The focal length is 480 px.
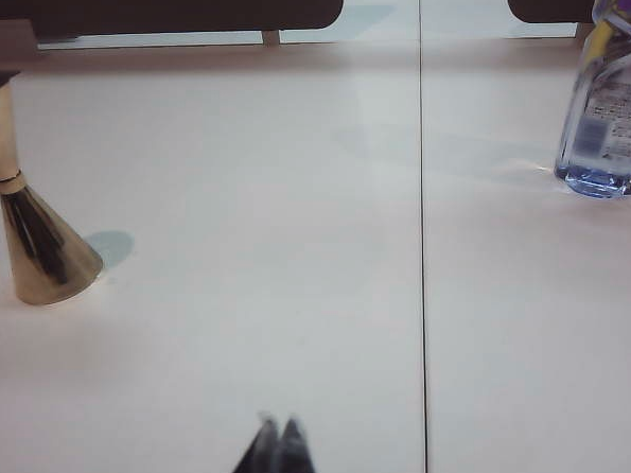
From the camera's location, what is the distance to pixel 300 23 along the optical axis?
0.631 metres

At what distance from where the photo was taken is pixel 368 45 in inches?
25.75

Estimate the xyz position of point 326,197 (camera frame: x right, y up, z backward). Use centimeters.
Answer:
(0.8, 3.0, -36.8)

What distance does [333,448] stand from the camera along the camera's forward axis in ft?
0.689

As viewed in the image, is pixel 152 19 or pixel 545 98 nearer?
pixel 545 98

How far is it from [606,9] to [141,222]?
1.086 feet

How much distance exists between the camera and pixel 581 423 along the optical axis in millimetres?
210

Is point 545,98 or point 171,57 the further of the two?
point 171,57

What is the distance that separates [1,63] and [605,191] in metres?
0.765

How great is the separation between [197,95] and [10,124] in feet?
1.046

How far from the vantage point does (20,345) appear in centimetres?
27.1

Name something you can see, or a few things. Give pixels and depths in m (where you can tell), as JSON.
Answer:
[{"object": "plastic water bottle", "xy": [616, 106]}, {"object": "jigger", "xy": [33, 238], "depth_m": 0.281}]

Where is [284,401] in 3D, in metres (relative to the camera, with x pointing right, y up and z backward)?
(-0.015, -0.079, -0.230)

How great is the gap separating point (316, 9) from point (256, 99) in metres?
0.175

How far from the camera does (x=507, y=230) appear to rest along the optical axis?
12.60 inches

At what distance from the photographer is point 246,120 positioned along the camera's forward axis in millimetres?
489

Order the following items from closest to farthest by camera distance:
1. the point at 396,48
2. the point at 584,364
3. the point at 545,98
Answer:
the point at 584,364, the point at 545,98, the point at 396,48

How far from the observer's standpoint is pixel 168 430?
223 millimetres
